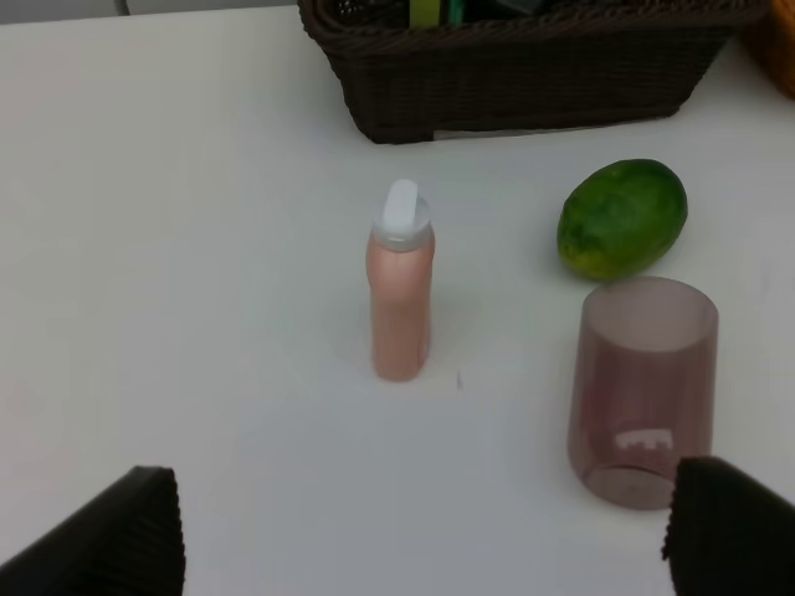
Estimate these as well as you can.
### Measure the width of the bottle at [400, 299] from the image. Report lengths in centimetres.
3.0 cm

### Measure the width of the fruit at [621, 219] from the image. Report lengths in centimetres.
7.7 cm

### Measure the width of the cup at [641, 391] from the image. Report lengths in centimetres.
6.2 cm

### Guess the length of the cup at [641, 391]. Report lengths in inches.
4.3 in

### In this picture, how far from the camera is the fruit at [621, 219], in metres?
0.413 m

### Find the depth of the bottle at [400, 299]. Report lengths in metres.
0.352 m

